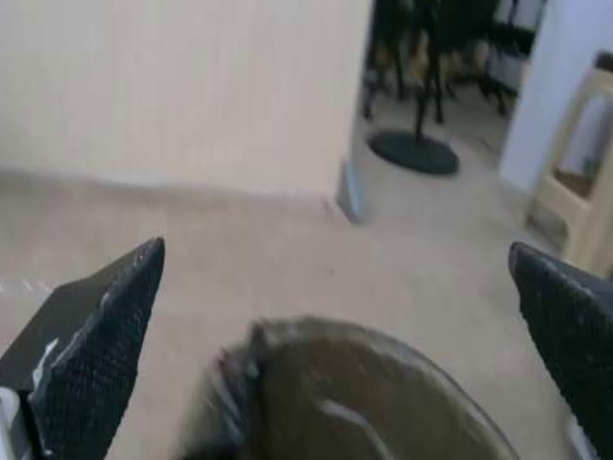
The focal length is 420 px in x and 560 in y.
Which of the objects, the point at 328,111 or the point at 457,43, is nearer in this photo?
the point at 328,111

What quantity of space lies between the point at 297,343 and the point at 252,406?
0.07 metres

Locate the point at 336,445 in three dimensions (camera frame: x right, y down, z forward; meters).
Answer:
(0.028, 0.153, 0.389)

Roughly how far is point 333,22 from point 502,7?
8.991ft

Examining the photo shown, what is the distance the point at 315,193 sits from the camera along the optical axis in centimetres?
125.6

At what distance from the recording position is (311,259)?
100.2 cm

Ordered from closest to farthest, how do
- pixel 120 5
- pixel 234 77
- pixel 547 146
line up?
pixel 120 5, pixel 234 77, pixel 547 146

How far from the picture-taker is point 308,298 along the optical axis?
0.88 metres

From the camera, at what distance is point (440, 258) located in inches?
44.80

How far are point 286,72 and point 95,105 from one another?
0.49 metres

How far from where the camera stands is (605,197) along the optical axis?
45.51 inches

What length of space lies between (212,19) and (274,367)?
0.87 meters

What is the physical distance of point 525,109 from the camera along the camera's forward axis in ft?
5.50

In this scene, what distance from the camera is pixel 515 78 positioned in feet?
10.53

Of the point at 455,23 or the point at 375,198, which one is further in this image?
the point at 455,23

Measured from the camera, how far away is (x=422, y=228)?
1.27m

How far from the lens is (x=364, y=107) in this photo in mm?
2139

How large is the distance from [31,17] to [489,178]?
1.65m

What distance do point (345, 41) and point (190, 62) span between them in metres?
0.41

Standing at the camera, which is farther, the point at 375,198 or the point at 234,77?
the point at 375,198

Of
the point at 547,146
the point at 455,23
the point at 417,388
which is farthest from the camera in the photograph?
the point at 455,23

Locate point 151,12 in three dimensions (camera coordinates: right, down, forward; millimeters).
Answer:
(-370, -390, 998)

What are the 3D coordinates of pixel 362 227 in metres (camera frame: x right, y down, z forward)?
(0.157, -0.004, 1.187)
